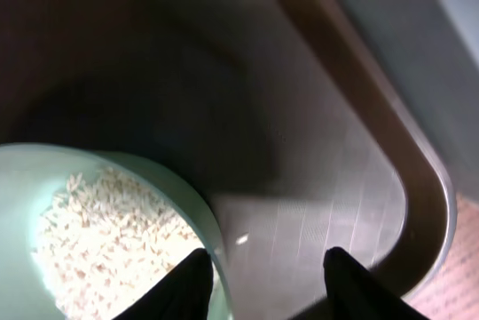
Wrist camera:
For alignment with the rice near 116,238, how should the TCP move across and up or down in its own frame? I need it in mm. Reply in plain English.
The in-plane displacement from the gripper axis to the rice near 116,238 amounts to 71 mm left and 22 mm down.
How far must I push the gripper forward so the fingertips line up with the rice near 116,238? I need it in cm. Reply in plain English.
The rice near 116,238 lies ahead of the gripper tips, along the gripper axis, by 3.7 cm.
